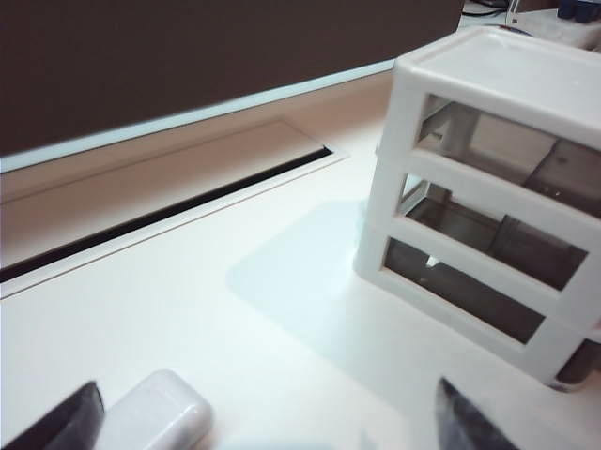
**Question:** How far left or right, up or down, and forward or back must the fingertips move to reach the earphone case at (x=161, y=416)? Roughly is fine.
**Answer:** Should be 6 centimetres left, 10 centimetres down and 7 centimetres forward.

